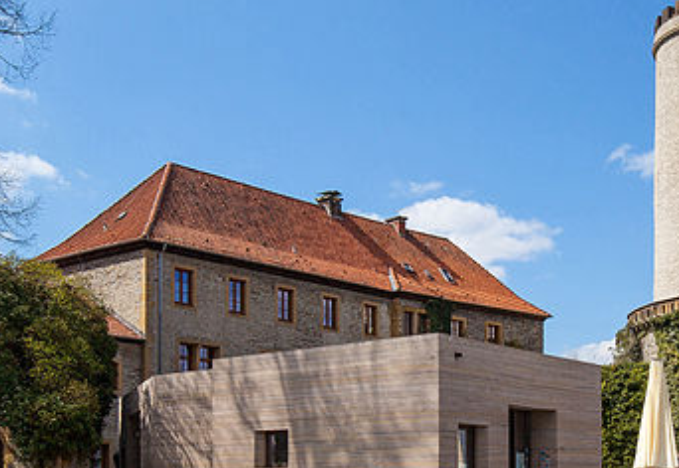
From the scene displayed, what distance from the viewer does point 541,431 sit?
2212cm

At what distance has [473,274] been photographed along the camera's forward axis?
4254cm

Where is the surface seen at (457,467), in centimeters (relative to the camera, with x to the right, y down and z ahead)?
(228, 447, 1942)

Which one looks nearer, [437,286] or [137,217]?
[137,217]

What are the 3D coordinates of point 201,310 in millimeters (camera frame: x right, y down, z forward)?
(-4024, 2267, 30601)

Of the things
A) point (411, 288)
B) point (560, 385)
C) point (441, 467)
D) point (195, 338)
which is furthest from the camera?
point (411, 288)

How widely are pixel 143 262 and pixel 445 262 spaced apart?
1570 centimetres

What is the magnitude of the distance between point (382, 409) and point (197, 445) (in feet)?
19.9

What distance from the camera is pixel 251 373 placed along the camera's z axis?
75.0 feet

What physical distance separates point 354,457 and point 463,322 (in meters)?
19.0

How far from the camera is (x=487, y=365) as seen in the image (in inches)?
803

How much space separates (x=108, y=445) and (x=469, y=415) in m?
11.5

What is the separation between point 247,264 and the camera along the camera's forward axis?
32.0 m

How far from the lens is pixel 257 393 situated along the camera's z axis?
22629 millimetres

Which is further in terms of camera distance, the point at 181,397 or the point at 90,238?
the point at 90,238

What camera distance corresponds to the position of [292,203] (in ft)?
122

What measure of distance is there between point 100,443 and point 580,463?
10920 mm

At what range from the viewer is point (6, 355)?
24.3 meters

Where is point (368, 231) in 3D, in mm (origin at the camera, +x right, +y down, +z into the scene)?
(1153, -103, 39477)

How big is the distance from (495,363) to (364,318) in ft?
50.5

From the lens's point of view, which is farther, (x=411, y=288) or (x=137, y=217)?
(x=411, y=288)

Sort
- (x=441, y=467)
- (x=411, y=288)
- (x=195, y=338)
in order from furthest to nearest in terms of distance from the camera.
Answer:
(x=411, y=288) > (x=195, y=338) > (x=441, y=467)

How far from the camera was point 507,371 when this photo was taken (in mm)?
20927
